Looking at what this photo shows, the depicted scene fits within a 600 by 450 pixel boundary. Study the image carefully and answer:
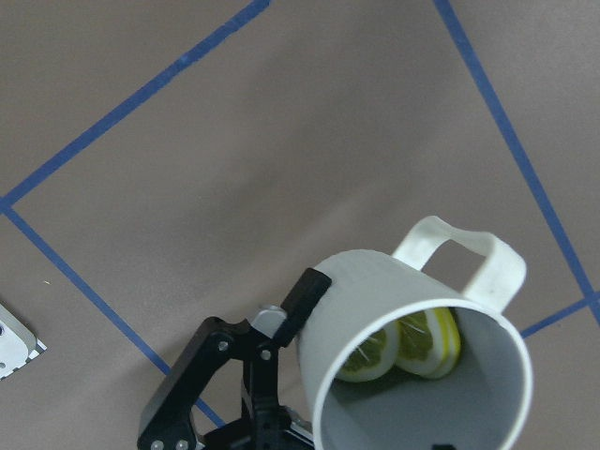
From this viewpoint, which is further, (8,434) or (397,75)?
(8,434)

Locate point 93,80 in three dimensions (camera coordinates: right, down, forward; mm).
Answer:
(-166, -118, 350)

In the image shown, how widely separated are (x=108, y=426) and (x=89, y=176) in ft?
0.940

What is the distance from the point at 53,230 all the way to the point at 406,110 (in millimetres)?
330

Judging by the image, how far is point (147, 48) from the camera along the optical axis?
0.341 m

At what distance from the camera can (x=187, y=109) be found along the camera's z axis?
0.358m

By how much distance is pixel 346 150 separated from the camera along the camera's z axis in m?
0.371

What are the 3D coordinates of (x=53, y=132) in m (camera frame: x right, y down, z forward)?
(-0.207, -0.080, 0.365)

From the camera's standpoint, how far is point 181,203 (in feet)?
1.274

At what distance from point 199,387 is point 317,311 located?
0.196 feet

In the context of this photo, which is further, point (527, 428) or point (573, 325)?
point (527, 428)

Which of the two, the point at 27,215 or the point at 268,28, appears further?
the point at 27,215

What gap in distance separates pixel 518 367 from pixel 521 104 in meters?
0.258

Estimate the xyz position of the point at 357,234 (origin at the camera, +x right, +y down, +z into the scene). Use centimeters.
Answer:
(5.2, 0.7, 40.0)

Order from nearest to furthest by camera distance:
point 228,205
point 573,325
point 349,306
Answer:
1. point 349,306
2. point 228,205
3. point 573,325

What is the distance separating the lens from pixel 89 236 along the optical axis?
1.312 ft

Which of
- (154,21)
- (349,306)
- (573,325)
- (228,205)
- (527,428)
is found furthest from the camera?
(527,428)

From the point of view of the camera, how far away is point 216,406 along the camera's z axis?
1.542 ft

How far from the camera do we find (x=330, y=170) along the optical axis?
37.7 cm

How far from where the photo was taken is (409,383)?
218 mm

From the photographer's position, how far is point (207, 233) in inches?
15.71

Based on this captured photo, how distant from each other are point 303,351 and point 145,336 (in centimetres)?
29.9

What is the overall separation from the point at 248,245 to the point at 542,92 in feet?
0.916
